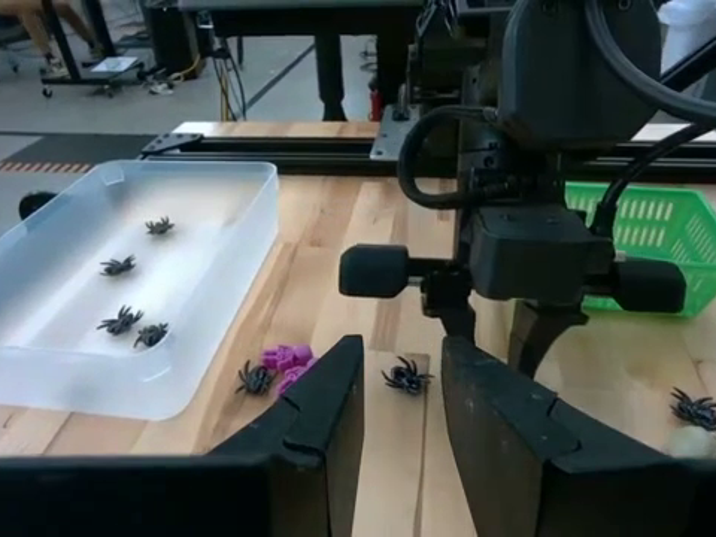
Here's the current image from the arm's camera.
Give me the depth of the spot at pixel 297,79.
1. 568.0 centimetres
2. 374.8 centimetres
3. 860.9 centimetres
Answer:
2.
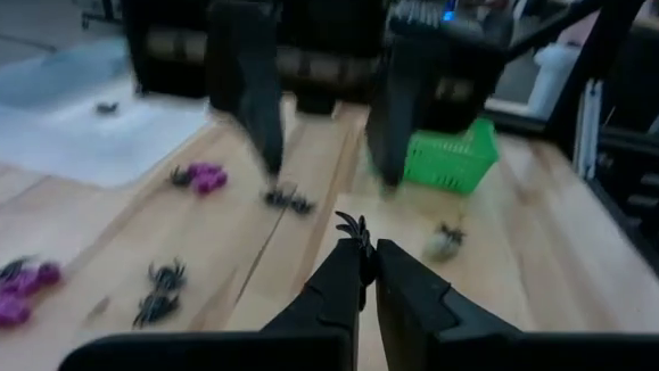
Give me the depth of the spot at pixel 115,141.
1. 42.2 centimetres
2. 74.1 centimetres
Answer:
1.
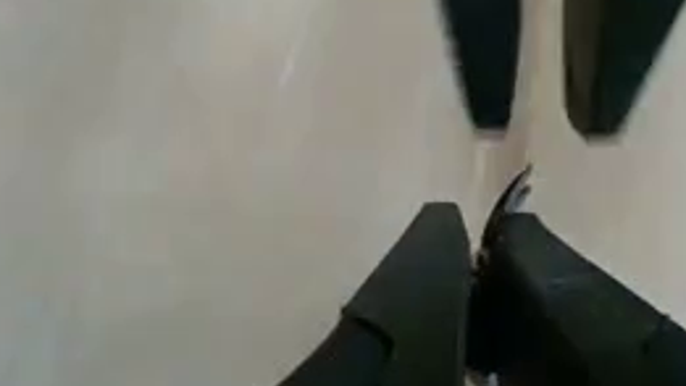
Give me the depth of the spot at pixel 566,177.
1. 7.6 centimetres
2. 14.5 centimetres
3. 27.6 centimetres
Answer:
2.
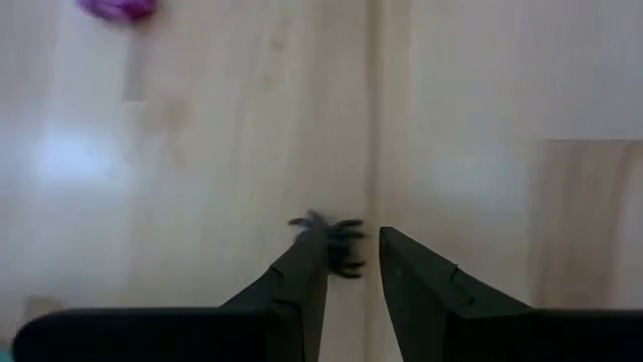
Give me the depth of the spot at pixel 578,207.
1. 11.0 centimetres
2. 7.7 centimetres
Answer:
1.
